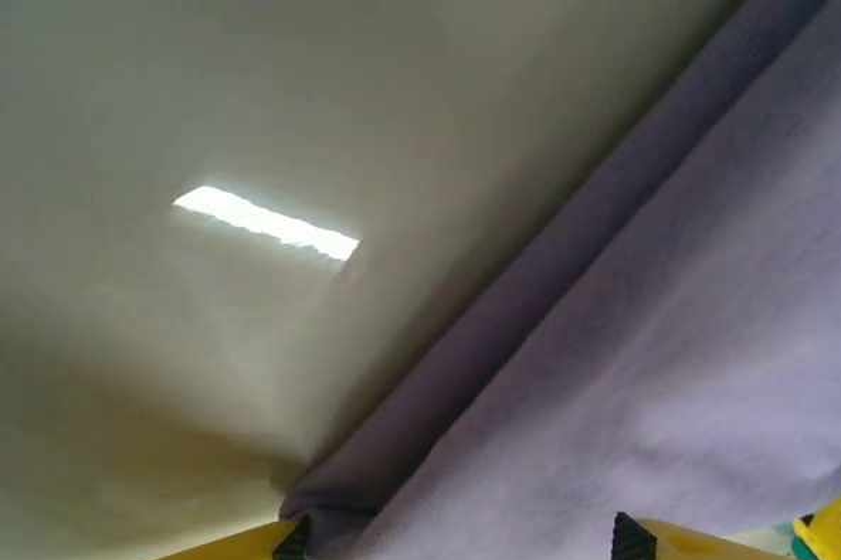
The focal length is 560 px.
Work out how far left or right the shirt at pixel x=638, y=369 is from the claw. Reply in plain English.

Estimate: 3.3 cm to the right.

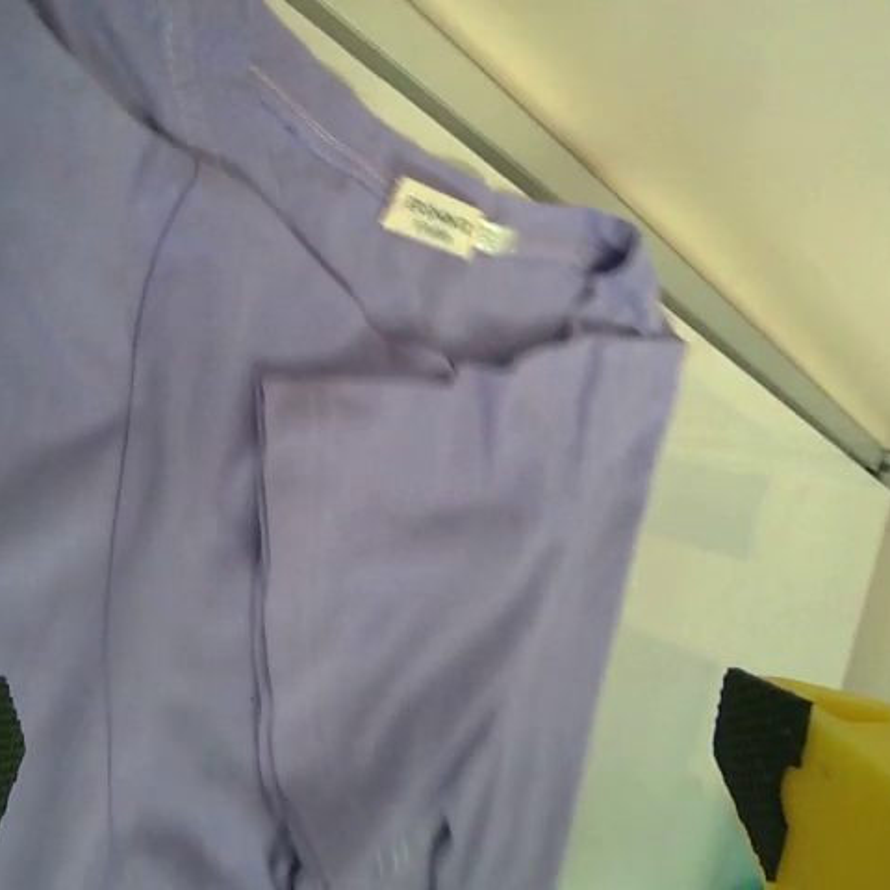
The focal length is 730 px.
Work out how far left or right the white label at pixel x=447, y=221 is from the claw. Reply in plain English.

Estimate: 3.0 cm to the right.

